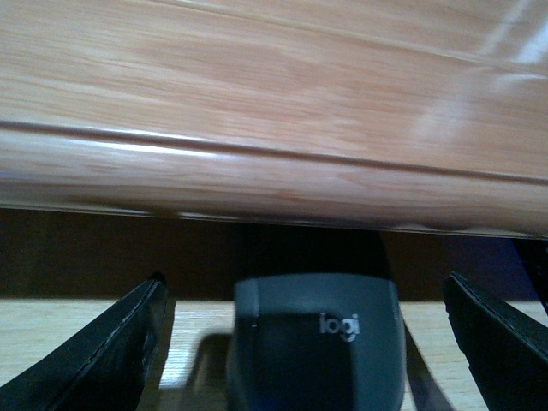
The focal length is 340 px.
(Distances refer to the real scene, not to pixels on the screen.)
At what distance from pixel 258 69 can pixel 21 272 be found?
111 mm

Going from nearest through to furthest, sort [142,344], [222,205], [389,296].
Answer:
1. [222,205]
2. [142,344]
3. [389,296]

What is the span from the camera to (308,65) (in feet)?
0.27

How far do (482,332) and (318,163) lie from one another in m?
0.06

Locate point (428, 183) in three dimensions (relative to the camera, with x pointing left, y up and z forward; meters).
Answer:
(-0.031, 0.005, 0.069)

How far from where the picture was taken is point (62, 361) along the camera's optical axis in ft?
0.21

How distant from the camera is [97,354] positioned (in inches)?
2.66

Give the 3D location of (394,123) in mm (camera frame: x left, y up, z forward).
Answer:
(-26, 19, 75)

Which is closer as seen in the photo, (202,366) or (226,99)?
(226,99)

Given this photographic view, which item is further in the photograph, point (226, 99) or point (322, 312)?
point (322, 312)

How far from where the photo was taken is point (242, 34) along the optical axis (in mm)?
83

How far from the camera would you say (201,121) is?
63 millimetres

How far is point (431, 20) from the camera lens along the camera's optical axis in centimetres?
11.2

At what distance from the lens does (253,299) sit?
3.92 inches

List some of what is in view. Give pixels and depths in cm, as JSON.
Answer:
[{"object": "grey mouse", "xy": [317, 343], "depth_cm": 9.0}]

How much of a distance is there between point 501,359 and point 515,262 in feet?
0.36

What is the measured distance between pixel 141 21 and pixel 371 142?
0.192 ft

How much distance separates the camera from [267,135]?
0.212ft
